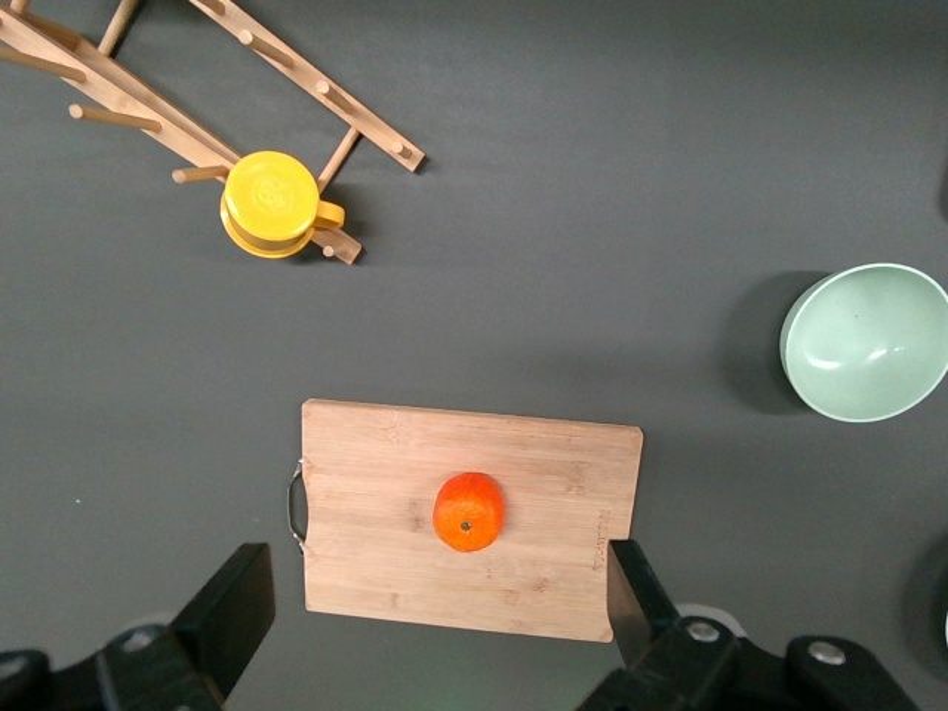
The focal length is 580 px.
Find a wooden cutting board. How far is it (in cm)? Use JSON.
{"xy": [376, 459], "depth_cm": 56.9}
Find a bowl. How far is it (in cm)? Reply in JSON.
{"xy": [864, 336], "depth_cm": 50.7}
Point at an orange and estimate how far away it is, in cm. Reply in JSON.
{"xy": [468, 504], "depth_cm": 51.6}
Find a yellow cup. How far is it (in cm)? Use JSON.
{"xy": [271, 206], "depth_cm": 42.4}
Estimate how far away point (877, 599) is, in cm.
57.9
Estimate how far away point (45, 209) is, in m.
0.545
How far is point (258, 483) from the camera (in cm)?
59.8
